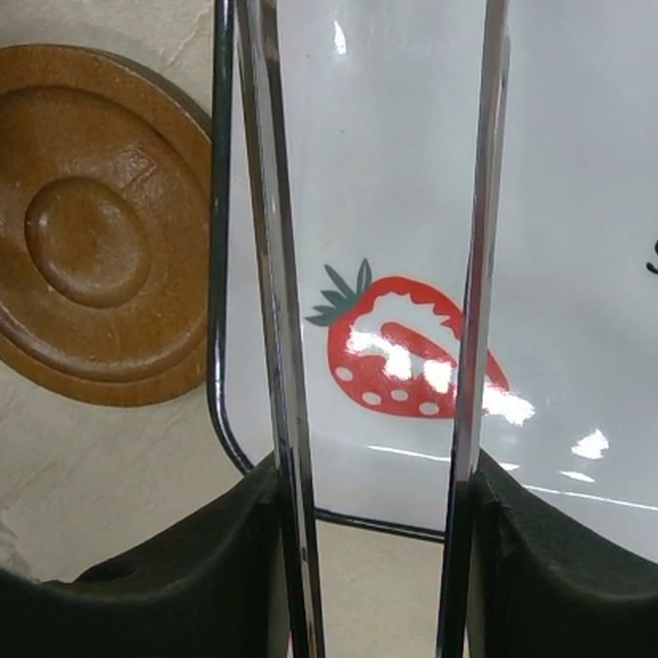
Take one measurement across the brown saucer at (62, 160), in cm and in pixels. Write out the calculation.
Real size ≈ 10.7 cm
Edge pixels: (56, 391), (63, 47)
Size in the image = √((63 − 56)² + (391 − 47)²) = 344 px
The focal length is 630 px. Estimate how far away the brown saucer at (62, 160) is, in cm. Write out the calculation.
Distance = focal length × real size ÷ size in the image = 630 × 10.7 ÷ 344 = 19.6 cm
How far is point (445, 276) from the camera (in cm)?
18.6
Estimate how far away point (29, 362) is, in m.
0.21
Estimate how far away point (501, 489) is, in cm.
10.8
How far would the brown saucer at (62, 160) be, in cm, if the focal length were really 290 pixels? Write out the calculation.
Distance = focal length × real size ÷ size in the image = 290 × 10.7 ÷ 344 = 9.0 cm
